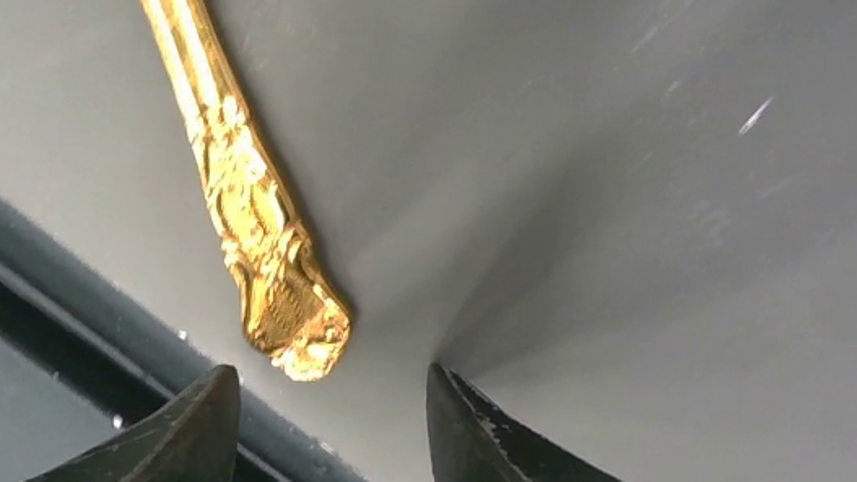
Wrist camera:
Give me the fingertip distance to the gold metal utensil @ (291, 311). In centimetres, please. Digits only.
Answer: 2
